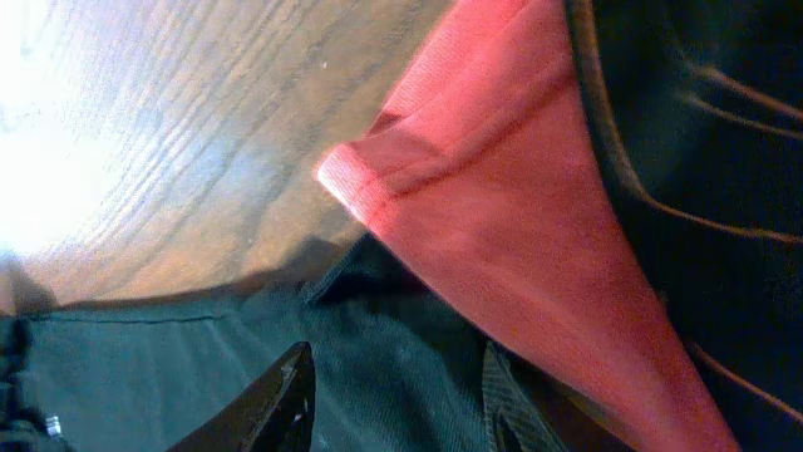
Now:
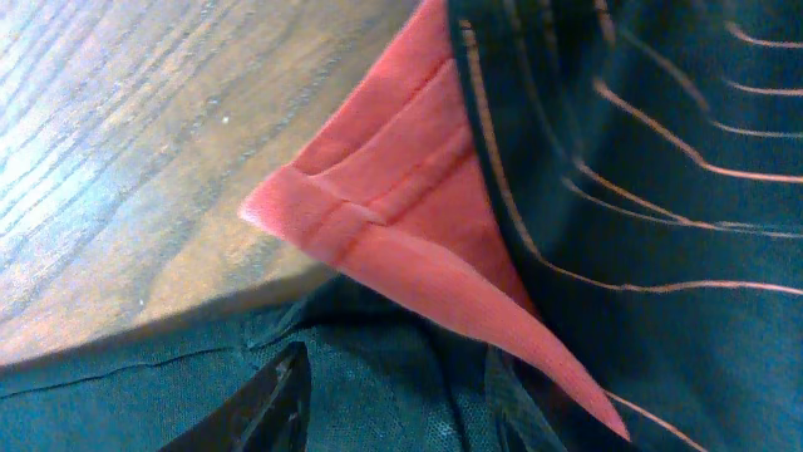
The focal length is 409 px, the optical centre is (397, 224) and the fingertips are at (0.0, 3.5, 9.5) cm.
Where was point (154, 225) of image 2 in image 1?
[263, 169]
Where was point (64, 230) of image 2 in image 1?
[198, 174]
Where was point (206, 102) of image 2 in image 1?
[309, 49]
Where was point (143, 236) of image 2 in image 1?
[254, 180]
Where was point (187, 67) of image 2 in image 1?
[294, 16]
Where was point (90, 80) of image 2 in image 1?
[220, 39]
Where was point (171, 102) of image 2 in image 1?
[280, 52]
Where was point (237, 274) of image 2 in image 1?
[329, 217]
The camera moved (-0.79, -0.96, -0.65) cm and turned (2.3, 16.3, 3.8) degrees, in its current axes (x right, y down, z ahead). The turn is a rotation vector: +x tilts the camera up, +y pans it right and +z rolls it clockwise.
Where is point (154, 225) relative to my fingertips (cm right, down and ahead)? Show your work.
Match in image 1: (263, 169)
Lens distortion: small
Corrected for the turn = (263, 169) rotated by (-2.3, -16.3, -3.8) degrees = (114, 193)
Disparity in x = 114 − 154 = -40 px
Pixels from centre = 114 − 397 = -283 px
Depth = (focal length × move right − pixels from centre × move ahead) ÷ disparity = (409 × (-0.79) − (-283) × (-0.65)) ÷ (-40) = (-323.11 − 183.95) ÷ (-40) = -507.06 ÷ (-40) = 12.7 cm
Right of the camera = (x − centre x) × depth ÷ focal length = (154 − 397) × 12.7 ÷ 409 = -7.5 cm
Down from the camera = (y − centre y) × depth ÷ focal length = (225 − 224) × 12.7 ÷ 409 = 0.0 cm
From the fingertips = (right, down, depth) − fingertips = (-7.5, 0.0, 12.7) − (0.0, 3.5, 9.5) = (-7.5, -3.5, 3.2) cm
If I closed now, would that point be between the fingertips? no
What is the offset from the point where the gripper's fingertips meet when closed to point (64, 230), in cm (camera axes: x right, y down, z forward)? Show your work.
Match in image 1: (198, 174)
Lens distortion: small
Corrected for the turn = (198, 174) rotated by (-2.3, -16.3, -3.8) degrees = (24, 202)
Disparity in x = 24 − 64 = -40 px
Pixels from centre = 24 − 397 = -373 px
Depth = (focal length × move right − pixels from centre × move ahead) ÷ disparity = (409 × (-0.79) − (-373) × (-0.65)) ÷ (-40) = (-323.11 − 242.45) ÷ (-40) = -565.56 ÷ (-40) = 14.1 cm
Right of the camera ≈ -11.7 cm
Down from the camera ≈ 0.2 cm
From the fingertips = (right, down, depth) − fingertips = (-11.7, 0.2, 14.1) − (0.0, 3.5, 9.5) = (-11.7, -3.3, 4.6) cm
If I closed now, would that point be between the fingertips? no
